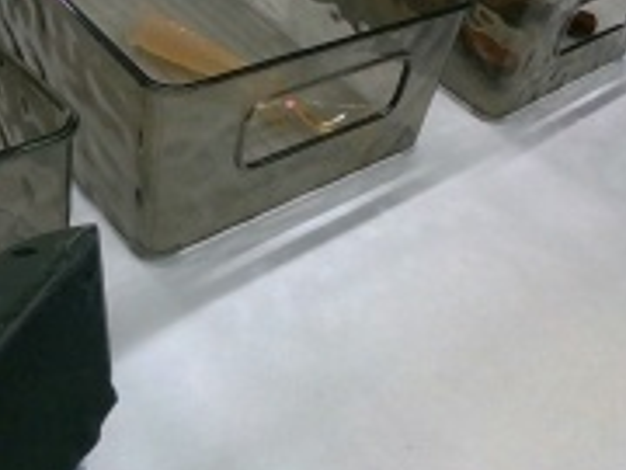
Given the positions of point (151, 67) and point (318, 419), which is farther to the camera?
point (151, 67)

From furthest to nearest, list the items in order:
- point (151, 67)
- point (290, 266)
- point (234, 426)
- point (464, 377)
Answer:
point (151, 67)
point (290, 266)
point (464, 377)
point (234, 426)

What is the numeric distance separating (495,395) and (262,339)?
0.08m

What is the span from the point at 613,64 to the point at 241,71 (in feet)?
1.00

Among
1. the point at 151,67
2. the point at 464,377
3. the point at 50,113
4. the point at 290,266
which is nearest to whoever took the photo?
the point at 50,113

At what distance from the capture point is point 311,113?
34.9 cm

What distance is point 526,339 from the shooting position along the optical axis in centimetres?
28.2

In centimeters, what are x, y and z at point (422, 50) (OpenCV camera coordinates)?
(4.4, -7.3, 29.7)

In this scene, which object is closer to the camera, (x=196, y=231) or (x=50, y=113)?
(x=50, y=113)

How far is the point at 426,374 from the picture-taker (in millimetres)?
262

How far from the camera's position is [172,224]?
0.27 m

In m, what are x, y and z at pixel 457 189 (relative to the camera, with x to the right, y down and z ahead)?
(0.065, -0.020, 0.337)

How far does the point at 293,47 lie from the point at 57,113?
204 mm

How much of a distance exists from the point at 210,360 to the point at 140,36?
0.599 ft

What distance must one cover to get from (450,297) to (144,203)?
0.12 m

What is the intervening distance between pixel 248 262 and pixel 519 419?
0.11 m

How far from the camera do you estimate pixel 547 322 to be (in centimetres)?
29.0

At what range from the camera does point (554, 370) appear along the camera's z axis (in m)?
0.27

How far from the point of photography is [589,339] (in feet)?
0.95

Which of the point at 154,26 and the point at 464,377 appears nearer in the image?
the point at 464,377

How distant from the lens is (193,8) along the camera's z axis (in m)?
0.40

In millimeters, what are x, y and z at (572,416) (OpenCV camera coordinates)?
(90, 63, 261)

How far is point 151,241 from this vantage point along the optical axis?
0.27m
